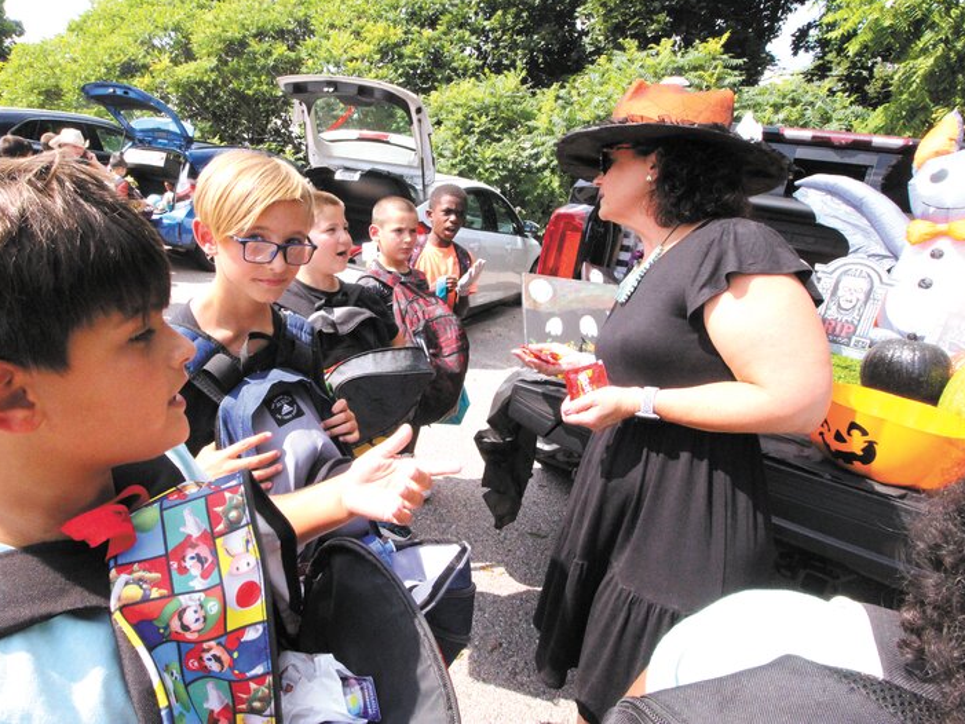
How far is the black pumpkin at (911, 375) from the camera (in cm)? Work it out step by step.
Edges: (864, 356), (949, 380)
Physical size ≈ 32.5 cm
Size in the image = √((949 − 864)² + (380 − 356)²) = 88 px
Focal length ≈ 600 px
Depth = focal length × physical size / size in the image = 600 × 32.5 / 88 = 221.6 cm
